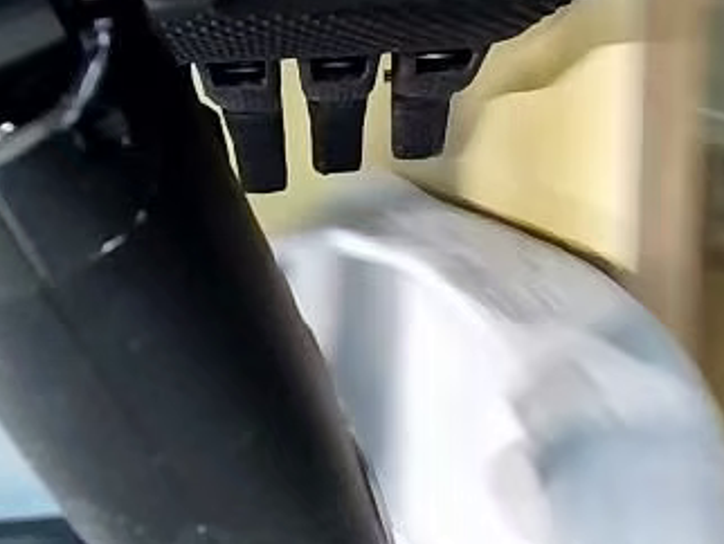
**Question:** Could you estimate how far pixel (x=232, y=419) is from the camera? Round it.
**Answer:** approx. 0.07 meters

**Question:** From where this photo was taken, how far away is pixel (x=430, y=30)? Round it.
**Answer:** approx. 0.07 meters

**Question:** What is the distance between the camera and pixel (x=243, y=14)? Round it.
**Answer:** approx. 0.06 meters

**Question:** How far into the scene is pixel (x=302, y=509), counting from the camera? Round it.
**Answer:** approx. 0.08 meters

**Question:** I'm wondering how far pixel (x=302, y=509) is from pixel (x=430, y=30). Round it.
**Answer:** approx. 0.05 meters

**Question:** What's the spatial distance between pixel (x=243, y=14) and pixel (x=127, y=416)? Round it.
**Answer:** approx. 0.04 meters

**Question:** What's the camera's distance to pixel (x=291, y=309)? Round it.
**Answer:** approx. 0.08 meters

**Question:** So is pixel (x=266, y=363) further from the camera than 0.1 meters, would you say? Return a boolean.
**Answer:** false

